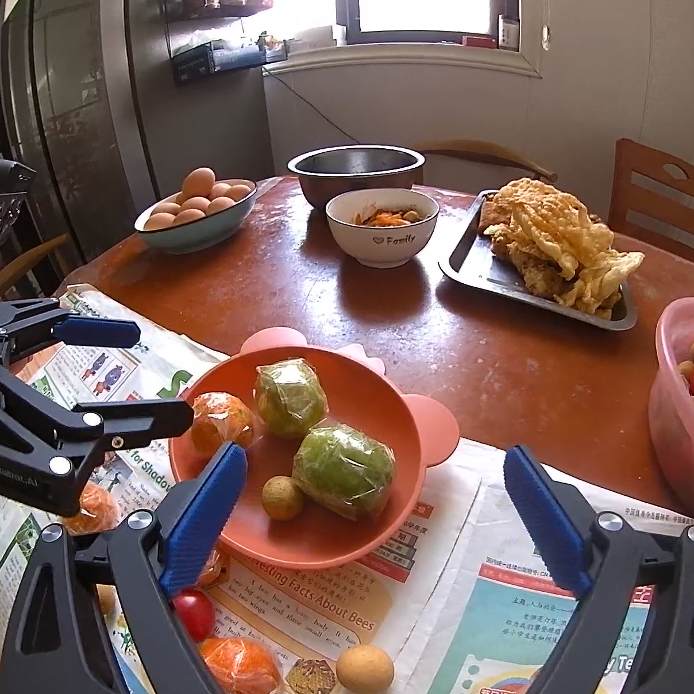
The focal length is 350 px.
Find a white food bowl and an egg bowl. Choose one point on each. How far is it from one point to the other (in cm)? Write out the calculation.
White food bowl: at (382, 245), depth ≈ 31.0 cm
Egg bowl: at (195, 228), depth ≈ 36.5 cm
Offset across the image ≈ 22.8 cm
Depth offset = 36.5 - 31.0 = 5.5 cm
Total distance = sqrt(offset across the image^2 + depth offset^2) = sqrt(22.8^2 + 5.5^2) = 23.5 cm
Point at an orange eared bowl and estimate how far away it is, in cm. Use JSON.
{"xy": [379, 400], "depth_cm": 21.2}
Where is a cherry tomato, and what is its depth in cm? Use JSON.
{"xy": [193, 613], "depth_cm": 11.7}
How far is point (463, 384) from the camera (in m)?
0.245
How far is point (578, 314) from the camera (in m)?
0.270
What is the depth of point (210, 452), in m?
0.176
